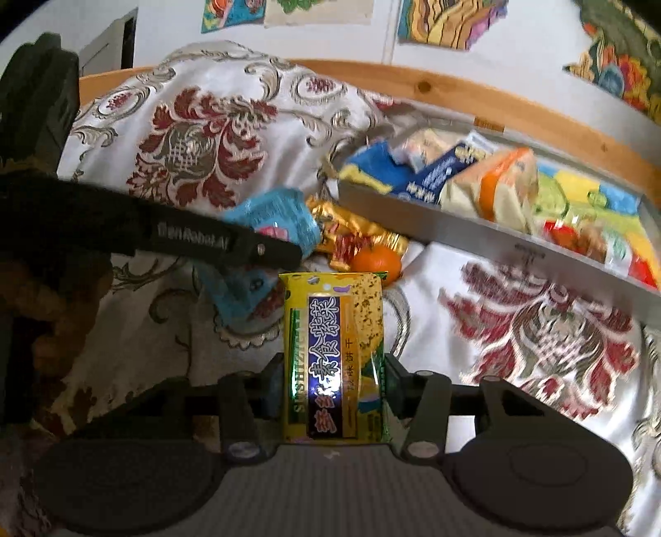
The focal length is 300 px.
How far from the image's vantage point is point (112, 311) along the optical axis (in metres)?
0.18

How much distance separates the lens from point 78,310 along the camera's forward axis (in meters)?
0.10

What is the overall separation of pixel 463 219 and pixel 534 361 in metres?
0.11

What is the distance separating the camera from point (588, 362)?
144 millimetres

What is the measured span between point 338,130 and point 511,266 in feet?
0.76

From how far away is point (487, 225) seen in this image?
19.2 centimetres

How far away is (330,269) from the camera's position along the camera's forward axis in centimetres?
24.4

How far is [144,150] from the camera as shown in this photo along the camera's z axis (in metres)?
0.24

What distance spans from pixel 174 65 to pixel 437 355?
0.44 meters

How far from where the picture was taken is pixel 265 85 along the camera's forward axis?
30.8 centimetres

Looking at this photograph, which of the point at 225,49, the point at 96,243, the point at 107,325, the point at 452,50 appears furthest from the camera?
the point at 452,50

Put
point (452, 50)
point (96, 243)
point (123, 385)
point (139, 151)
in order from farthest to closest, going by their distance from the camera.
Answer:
point (452, 50) → point (139, 151) → point (123, 385) → point (96, 243)

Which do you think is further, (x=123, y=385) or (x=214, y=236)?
(x=123, y=385)

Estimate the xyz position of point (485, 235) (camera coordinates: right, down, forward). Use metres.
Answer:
(0.108, -0.037, 0.199)

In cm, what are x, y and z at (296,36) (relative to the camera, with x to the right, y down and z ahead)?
(-7.7, -51.0, 46.8)

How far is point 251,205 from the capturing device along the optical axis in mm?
181

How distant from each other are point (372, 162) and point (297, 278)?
0.634 ft

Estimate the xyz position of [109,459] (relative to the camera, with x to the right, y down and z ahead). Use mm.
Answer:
(-45, 35, 41)

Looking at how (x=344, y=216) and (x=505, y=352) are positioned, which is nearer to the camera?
(x=505, y=352)

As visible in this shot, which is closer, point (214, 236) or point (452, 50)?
point (214, 236)

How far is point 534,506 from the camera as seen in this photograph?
33mm

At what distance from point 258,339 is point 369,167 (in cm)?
20.2

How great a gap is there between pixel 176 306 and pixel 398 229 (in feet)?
0.60
